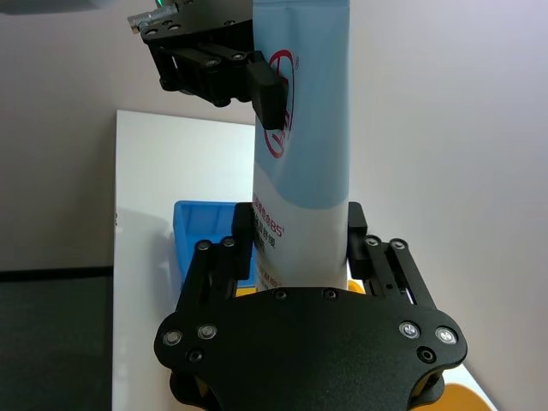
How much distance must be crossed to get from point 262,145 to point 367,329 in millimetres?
92

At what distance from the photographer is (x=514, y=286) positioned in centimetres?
45.9

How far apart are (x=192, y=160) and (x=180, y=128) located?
16.6 centimetres

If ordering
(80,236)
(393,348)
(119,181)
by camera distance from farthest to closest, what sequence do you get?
(80,236) → (119,181) → (393,348)

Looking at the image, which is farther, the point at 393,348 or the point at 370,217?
the point at 370,217

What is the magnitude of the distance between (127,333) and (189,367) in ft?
1.230

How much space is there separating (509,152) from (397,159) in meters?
0.220

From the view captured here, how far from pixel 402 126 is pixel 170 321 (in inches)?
24.65

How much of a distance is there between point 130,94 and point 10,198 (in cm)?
47.2

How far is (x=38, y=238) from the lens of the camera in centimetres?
104.9

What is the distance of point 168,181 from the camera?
0.692 meters

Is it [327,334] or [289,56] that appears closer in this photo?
[327,334]

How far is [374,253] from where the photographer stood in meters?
0.154

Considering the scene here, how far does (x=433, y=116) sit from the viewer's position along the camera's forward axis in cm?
57.1

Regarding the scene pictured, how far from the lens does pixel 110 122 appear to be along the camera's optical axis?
875 mm

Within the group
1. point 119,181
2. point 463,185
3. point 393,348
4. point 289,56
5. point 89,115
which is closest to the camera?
point 393,348

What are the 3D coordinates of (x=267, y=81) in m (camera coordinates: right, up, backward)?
(-0.003, 0.052, -0.143)

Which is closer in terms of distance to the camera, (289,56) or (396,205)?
(289,56)

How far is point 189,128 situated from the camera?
905 mm

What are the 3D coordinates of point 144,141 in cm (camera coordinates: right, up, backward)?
(-31.4, 15.0, -80.2)

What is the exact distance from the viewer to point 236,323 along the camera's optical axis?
0.377 ft

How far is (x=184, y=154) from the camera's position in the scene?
792mm

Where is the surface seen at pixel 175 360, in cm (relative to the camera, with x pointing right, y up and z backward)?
(-3.1, -4.9, -10.4)
